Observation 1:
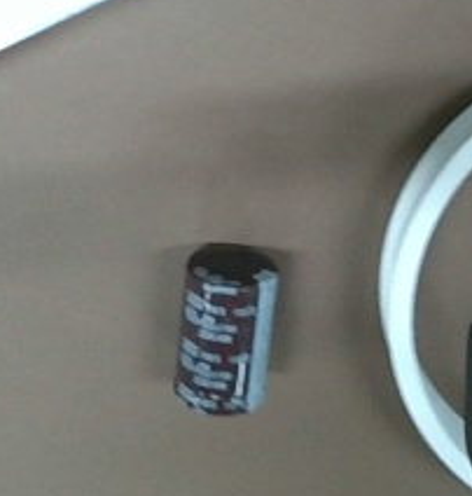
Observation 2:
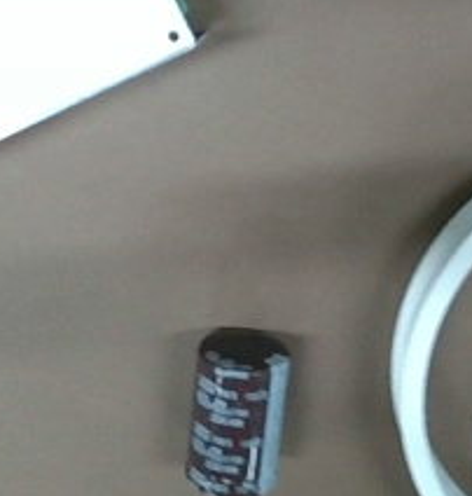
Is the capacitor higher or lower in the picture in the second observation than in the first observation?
lower
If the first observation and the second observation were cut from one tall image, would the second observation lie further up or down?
up
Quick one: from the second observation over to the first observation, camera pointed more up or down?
down
